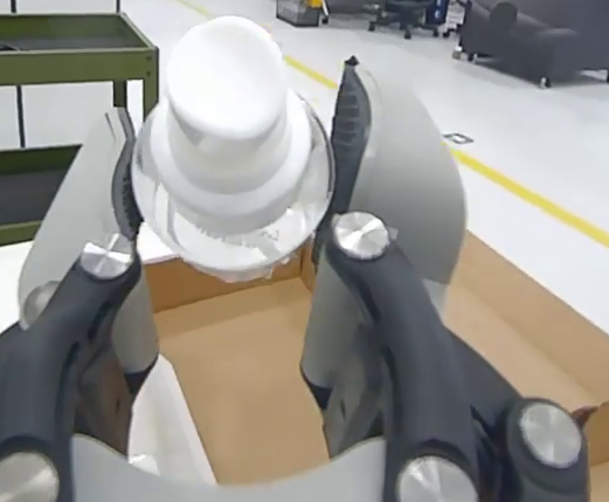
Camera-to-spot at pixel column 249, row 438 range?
0.52m.
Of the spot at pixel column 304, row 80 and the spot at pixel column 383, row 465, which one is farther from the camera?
The spot at pixel column 304, row 80.
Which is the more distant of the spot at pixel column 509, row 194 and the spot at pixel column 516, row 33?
The spot at pixel column 516, row 33.
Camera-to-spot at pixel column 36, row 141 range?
1.89m.
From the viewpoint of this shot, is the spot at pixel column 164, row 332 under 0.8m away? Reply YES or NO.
YES.
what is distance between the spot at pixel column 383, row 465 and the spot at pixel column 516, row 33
3.74m.
